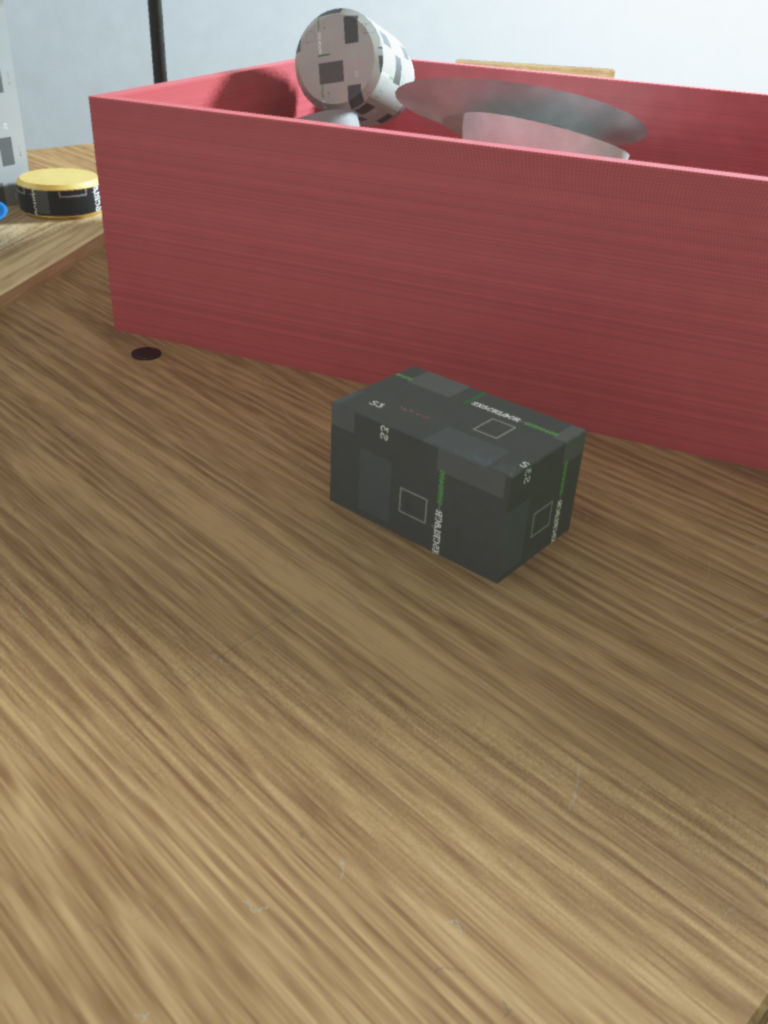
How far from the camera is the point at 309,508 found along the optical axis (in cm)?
51.6

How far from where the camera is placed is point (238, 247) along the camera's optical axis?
65.0 cm

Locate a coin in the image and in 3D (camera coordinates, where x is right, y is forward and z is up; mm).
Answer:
(146,353), at (-177, 687, 118)

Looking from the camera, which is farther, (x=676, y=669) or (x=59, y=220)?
(x=59, y=220)

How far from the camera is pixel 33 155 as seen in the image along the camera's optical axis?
1248 millimetres

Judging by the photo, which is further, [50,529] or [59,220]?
[59,220]

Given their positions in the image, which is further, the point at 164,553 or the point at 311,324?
the point at 311,324

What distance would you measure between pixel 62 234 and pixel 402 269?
45.0 cm

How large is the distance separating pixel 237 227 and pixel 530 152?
213mm

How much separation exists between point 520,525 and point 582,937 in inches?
8.08

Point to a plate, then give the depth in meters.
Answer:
[518,104], 0.707 meters

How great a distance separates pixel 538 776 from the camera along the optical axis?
358 mm

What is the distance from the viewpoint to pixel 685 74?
9.188ft

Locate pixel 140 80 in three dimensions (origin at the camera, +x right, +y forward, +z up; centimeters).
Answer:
(-78.1, 296.1, 138.4)

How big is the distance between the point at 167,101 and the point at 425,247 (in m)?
0.261

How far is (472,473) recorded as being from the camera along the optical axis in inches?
17.53

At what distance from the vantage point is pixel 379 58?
2.569 ft

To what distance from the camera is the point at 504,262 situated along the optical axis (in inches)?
22.89

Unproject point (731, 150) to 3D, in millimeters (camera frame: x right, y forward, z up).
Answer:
(320, 849, 333)
